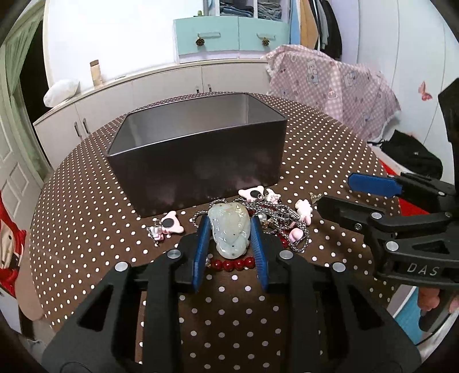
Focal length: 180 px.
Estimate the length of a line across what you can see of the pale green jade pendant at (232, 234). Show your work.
Real size ≈ 4.0 cm
Edge pixels: (225, 203), (238, 257)
Size in the image = √((238 − 225)² + (257 − 203)²) = 56 px
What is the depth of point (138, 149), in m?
0.104
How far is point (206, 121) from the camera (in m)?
0.202
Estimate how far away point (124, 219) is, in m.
0.140
